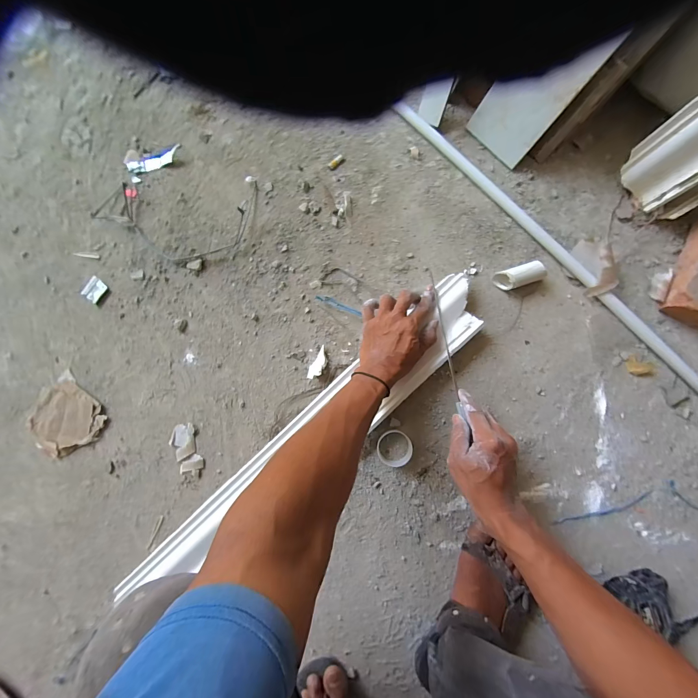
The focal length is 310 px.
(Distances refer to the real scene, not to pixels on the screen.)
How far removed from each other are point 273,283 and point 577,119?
0.543 meters

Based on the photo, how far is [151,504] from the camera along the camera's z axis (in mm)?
529

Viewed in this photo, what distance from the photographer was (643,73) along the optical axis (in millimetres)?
468

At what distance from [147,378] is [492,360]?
0.601 metres

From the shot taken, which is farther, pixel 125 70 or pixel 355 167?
pixel 125 70

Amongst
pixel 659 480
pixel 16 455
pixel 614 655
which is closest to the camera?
pixel 614 655

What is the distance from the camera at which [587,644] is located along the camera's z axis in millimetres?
284

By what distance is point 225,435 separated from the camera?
52.9cm

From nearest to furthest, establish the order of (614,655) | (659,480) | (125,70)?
(614,655) → (659,480) → (125,70)

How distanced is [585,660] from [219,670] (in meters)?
0.335

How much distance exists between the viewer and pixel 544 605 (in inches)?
12.35

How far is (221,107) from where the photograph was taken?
0.592m

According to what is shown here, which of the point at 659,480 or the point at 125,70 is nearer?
the point at 659,480

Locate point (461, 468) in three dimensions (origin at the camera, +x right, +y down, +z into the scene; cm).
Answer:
(14.2, 15.0, 38.6)

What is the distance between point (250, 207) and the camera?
55.7 centimetres

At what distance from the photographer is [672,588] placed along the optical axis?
0.462 metres

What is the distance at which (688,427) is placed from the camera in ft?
1.565

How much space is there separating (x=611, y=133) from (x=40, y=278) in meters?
1.042

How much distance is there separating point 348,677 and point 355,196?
784 mm

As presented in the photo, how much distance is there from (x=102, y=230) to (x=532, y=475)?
873 mm

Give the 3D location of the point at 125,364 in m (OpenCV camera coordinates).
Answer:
(-0.404, 0.028, 0.553)

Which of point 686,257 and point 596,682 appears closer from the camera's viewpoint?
point 596,682

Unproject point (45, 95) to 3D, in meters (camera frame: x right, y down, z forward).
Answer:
(-0.608, -0.507, 0.615)
